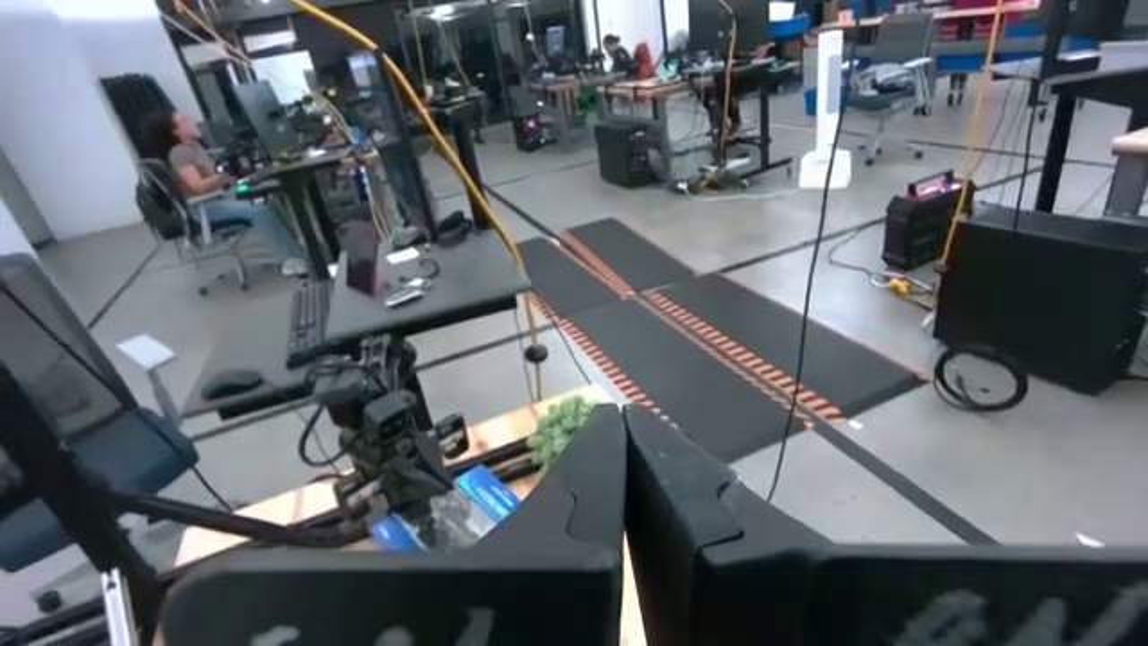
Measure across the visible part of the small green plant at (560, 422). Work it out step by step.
True size ≈ 11.4 cm
Edges: (533, 458), (580, 397)
Size in the image = √((580 − 533)² + (458 − 397)²) = 77 px
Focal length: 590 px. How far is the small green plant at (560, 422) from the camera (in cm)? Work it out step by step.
Distance = focal length × true size ÷ size in the image = 590 × 11.4 ÷ 77 = 87.4 cm
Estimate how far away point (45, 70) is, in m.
4.729
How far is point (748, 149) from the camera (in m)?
5.214
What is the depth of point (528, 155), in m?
6.589
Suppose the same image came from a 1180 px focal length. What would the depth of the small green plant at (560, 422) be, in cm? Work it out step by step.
Distance = focal length × true size ÷ size in the image = 1180 × 11.4 ÷ 77 = 174.7 cm
